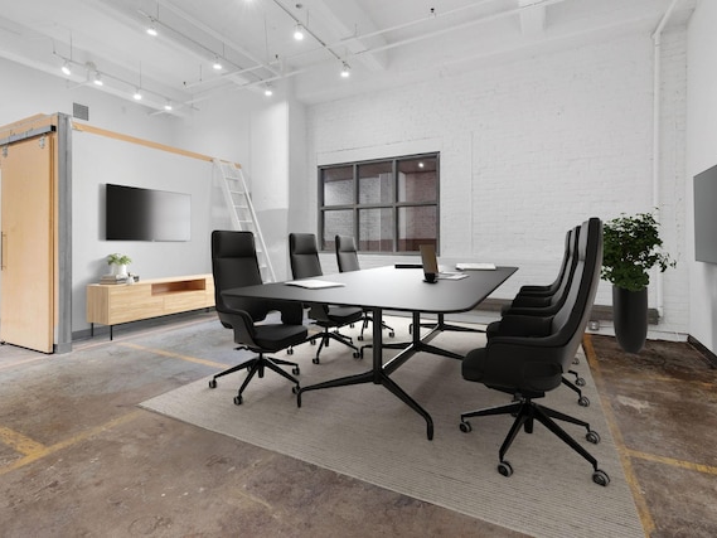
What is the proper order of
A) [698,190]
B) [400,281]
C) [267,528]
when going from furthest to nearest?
1. [698,190]
2. [400,281]
3. [267,528]

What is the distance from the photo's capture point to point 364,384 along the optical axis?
3.06 m

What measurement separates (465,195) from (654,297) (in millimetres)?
2573

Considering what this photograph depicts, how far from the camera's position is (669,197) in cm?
474

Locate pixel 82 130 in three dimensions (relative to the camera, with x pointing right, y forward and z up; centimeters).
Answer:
(-326, 458, 163)

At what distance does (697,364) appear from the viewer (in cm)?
368

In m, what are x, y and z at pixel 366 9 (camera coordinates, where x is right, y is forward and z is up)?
(0.09, 5.04, 3.27)

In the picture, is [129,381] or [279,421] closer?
[279,421]

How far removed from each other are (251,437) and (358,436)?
0.60m

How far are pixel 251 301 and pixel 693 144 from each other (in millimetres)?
4761

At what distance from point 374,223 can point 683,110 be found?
13.6ft

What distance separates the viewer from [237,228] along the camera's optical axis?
6.35 metres

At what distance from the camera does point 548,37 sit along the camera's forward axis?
491 cm

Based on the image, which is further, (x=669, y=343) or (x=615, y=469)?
(x=669, y=343)

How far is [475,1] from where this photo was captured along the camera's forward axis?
4831 mm

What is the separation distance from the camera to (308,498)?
1701 mm

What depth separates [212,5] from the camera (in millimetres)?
4848

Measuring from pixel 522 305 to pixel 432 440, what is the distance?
4.97 feet

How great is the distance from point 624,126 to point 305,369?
15.3ft

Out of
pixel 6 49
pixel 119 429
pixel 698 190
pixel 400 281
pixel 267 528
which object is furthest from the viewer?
pixel 6 49

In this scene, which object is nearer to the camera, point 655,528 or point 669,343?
point 655,528

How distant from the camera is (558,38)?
4.88m

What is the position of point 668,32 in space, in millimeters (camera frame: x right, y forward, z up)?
(3511, 4691, 2691)
